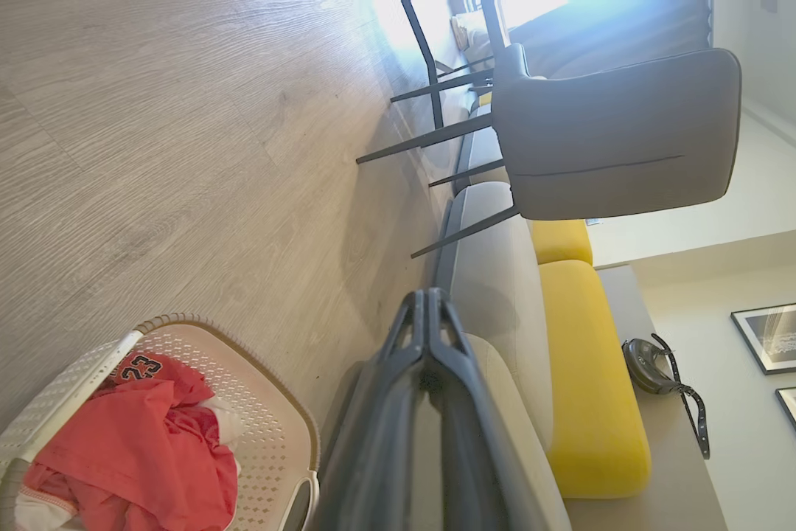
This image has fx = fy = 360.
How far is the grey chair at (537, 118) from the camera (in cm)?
84.0
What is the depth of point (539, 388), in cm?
108.1
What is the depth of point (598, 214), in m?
1.041
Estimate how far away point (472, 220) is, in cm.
153.2
